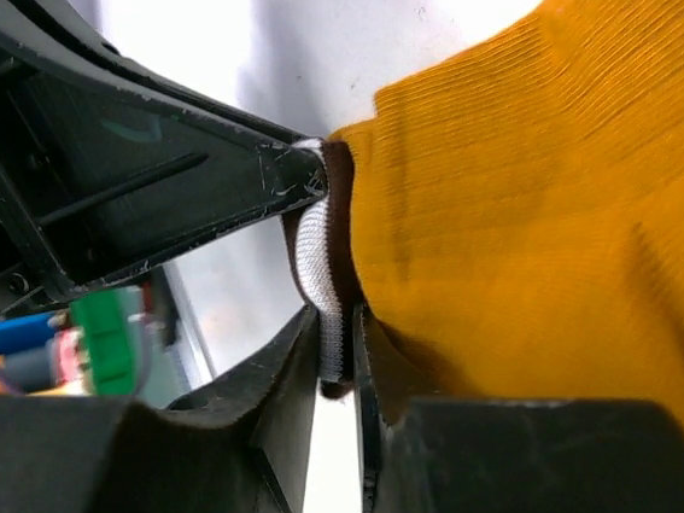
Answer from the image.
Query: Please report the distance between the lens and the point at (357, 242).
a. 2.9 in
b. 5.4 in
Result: b
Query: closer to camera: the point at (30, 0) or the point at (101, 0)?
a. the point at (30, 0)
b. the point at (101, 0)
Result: a
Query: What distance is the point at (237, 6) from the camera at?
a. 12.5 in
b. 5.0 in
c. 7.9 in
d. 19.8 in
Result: c
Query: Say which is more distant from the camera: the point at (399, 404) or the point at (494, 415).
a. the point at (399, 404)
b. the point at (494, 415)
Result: a
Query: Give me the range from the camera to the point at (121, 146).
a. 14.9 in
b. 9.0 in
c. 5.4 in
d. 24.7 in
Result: c
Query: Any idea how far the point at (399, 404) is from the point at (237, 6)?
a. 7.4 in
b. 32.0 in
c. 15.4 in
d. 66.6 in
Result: a
